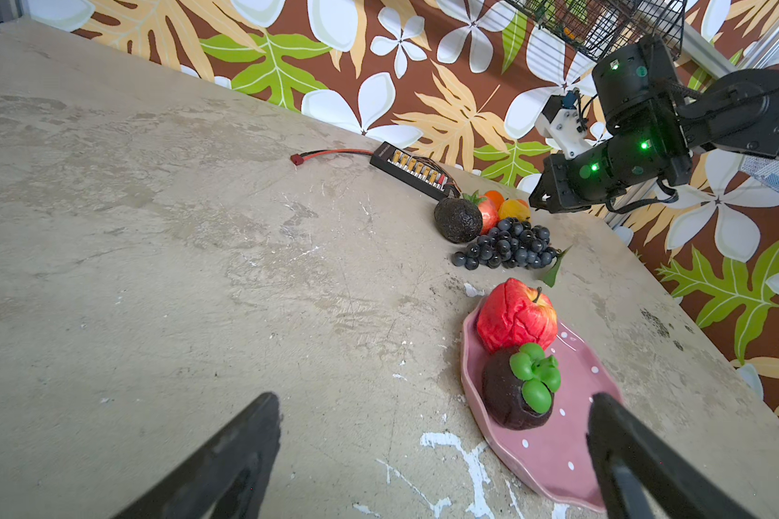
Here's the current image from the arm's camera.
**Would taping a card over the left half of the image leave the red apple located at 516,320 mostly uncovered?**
yes

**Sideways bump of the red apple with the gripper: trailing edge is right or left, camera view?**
left

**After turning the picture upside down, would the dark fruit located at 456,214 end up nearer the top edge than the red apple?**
no

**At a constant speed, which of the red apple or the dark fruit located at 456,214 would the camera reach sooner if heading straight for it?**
the red apple

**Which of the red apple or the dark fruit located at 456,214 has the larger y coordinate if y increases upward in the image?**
the dark fruit

